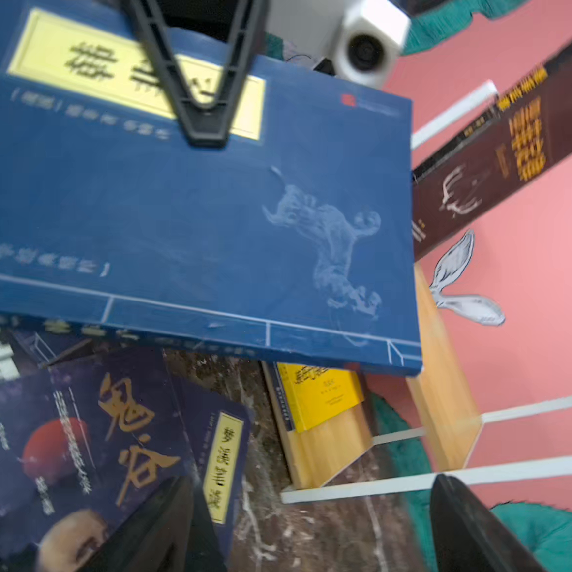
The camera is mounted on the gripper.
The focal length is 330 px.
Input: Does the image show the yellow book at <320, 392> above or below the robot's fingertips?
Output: Above.
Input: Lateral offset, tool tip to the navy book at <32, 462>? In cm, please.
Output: 17.3 cm to the left.
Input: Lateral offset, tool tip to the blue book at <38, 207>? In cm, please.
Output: 9.2 cm to the left.
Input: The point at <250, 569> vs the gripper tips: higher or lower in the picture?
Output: Lower.
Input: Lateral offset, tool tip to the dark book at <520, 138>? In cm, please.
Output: 21.0 cm to the right.
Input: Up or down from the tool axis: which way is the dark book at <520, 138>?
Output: Up.
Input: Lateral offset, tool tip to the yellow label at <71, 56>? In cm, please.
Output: 9.3 cm to the left.
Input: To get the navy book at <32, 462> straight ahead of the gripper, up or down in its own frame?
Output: Down.
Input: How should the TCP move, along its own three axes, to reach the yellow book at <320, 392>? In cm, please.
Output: 2.0 cm to the right, 19.6 cm down and 27.1 cm forward.
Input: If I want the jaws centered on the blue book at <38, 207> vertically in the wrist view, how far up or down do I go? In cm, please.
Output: 6.4 cm up.
